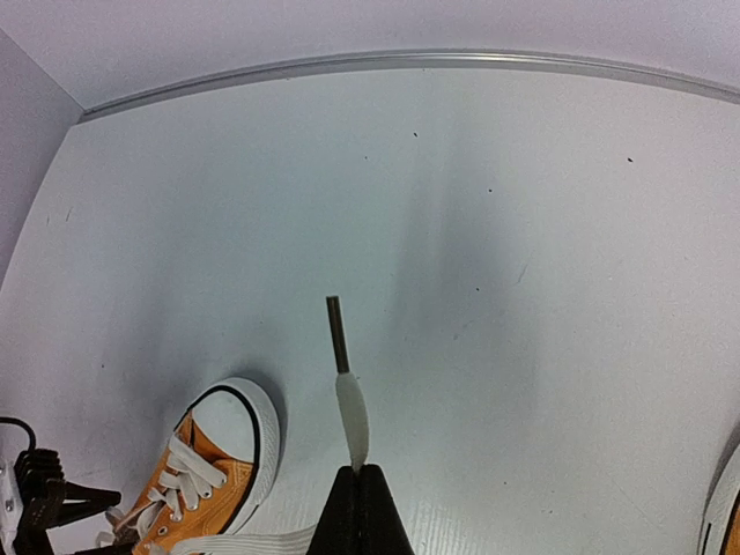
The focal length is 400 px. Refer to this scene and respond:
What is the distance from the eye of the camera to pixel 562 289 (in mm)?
279

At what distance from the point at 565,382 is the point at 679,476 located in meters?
0.125

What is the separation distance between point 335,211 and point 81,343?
328 mm

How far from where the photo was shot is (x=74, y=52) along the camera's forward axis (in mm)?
468

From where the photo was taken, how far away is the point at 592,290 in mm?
272

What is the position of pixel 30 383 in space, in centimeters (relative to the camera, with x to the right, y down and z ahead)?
(-42.8, 13.6, 38.0)

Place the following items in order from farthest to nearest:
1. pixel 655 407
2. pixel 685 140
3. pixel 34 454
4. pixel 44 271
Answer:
pixel 44 271, pixel 685 140, pixel 655 407, pixel 34 454

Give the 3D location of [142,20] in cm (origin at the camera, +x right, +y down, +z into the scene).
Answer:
(-30.2, -35.6, 41.3)

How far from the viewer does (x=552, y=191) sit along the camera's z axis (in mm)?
308

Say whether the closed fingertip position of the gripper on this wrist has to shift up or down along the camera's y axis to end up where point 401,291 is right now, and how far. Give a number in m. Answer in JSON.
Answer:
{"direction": "up", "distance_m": 0.041}

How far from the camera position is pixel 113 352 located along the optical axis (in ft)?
1.180

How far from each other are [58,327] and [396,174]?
0.440 metres

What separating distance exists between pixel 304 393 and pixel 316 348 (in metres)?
0.037

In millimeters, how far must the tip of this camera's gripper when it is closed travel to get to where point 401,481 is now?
193

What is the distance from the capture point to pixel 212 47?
462mm

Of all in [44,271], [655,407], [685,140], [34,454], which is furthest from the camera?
[44,271]

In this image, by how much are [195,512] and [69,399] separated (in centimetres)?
23.6

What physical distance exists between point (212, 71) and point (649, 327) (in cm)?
61.4

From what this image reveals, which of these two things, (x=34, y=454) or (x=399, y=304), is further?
(x=399, y=304)

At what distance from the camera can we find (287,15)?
0.402m

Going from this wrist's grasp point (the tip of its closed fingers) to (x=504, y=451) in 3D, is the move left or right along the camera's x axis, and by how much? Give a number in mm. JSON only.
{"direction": "right", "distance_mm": 98}

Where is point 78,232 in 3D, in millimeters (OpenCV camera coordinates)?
(-385, -61, 445)

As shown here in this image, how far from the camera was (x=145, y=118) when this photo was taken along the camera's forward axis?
0.493m

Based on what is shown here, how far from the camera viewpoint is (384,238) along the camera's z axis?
1.081ft

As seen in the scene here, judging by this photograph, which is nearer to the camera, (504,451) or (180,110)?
(504,451)

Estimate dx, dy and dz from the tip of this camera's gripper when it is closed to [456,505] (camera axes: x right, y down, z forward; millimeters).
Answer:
(64, 109, 151)

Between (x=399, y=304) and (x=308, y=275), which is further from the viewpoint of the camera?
(x=308, y=275)
